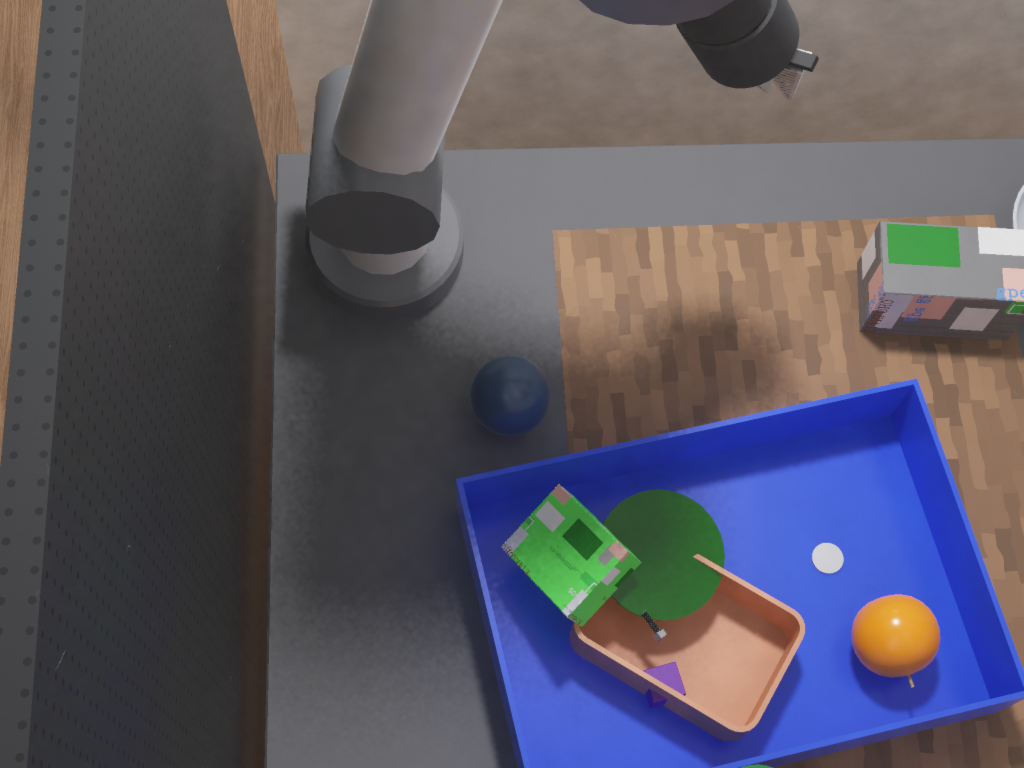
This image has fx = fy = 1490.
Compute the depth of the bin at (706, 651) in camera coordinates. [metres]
1.179
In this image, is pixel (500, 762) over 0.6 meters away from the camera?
Yes.
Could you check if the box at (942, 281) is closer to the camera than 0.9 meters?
No.
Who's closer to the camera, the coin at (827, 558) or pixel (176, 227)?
pixel (176, 227)
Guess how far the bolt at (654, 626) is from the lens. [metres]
1.137
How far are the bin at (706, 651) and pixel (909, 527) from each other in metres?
0.202
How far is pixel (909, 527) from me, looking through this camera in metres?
1.226
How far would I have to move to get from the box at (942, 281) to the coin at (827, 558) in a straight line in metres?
0.247
